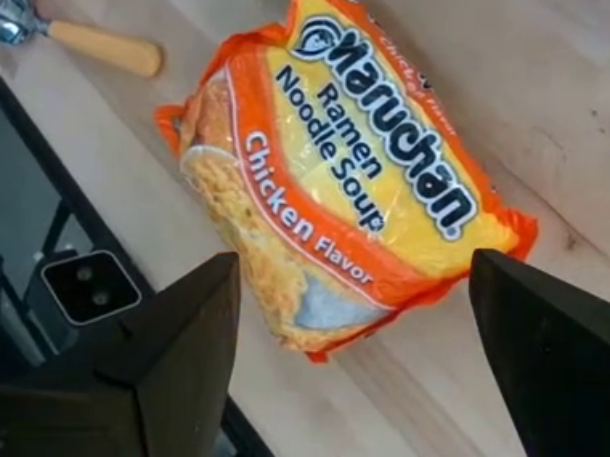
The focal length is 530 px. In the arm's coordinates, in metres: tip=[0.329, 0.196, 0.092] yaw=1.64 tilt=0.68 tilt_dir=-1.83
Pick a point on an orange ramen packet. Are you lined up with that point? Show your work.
Orange ramen packet: pixel (353, 202)
Spot straight below the gripper: (490, 221)
Gap right in the image ≈ -0.044 m
Gap up in the image ≈ 0.003 m
Image right, in the arm's axes = (cos(yaw), sin(yaw)) = (cos(1.64), sin(1.64)) = (-0.069, 0.998)
Image up, in the arm's axes = (-sin(yaw), cos(yaw)) = (-0.998, -0.069)
Move = gap right * image right + gap up * image up = -0.044 * (-0.069, 0.998) + 0.003 * (-0.998, -0.069) = (0.000, -0.044) m
Goal = tip + move = (0.329, 0.196) + (0.000, -0.044) = (0.329, 0.152) m
Length of the move = sqrt(0.000^2 + (-0.044)^2) = 0.044 m
Lined up (within 0.02 m)? 0.044 >= 0.02, so no
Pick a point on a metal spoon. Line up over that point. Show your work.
Metal spoon: pixel (0, 12)
Spot straight below the gripper: (490, 221)
Gap right in the image ≈ -0.331 m
Gap up in the image ≈ 0.100 m
Image right, in the arm's axes = (cos(yaw), sin(yaw)) = (cos(1.64), sin(1.64)) = (-0.069, 0.998)
Image up, in the arm's axes = (-sin(yaw), cos(yaw)) = (-0.998, -0.069)
Move = gap right * image right + gap up * image up = -0.331 * (-0.069, 0.998) + 0.100 * (-0.998, -0.069) = (-0.077, -0.337) m
Goal = tip + move = (0.329, 0.196) + (-0.077, -0.337) = (0.252, -0.141) m
Length of the move = sqrt((-0.077)^2 + (-0.337)^2) = 0.346 m
Lined up before the move (within 0.02 m)? 0.346 >= 0.02, so no
